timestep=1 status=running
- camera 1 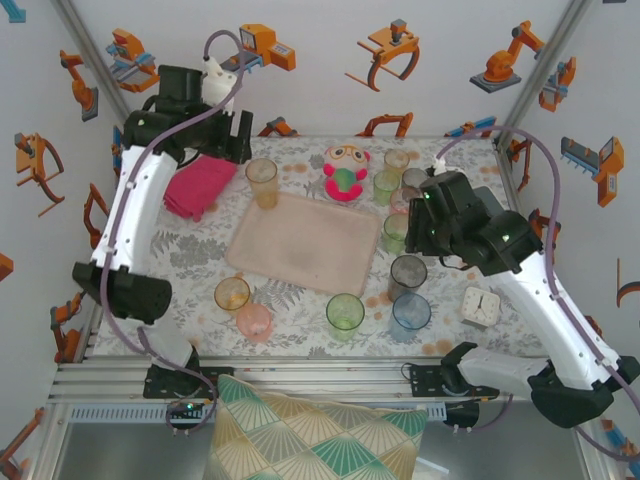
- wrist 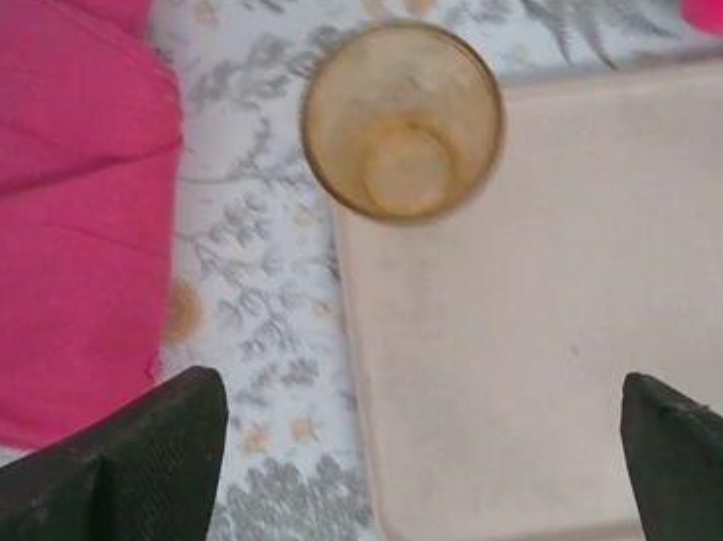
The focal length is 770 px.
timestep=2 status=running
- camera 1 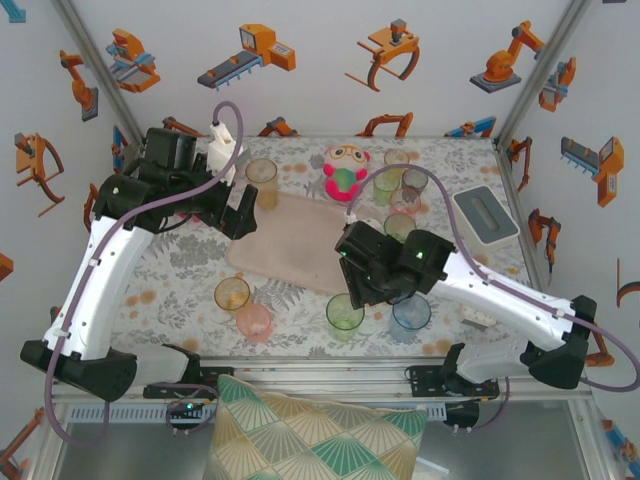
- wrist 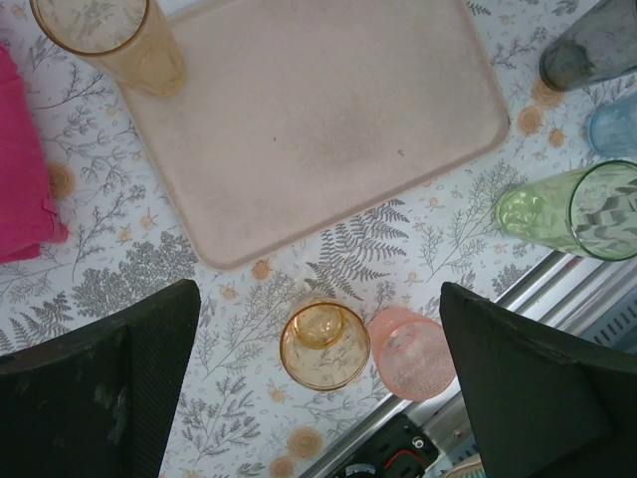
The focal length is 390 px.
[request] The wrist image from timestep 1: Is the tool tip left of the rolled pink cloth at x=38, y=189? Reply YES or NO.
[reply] NO
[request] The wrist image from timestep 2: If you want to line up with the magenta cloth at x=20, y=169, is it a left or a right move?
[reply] left
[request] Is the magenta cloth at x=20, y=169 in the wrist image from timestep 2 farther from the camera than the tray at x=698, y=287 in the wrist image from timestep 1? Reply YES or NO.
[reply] NO
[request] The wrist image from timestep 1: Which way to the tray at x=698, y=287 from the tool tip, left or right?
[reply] right
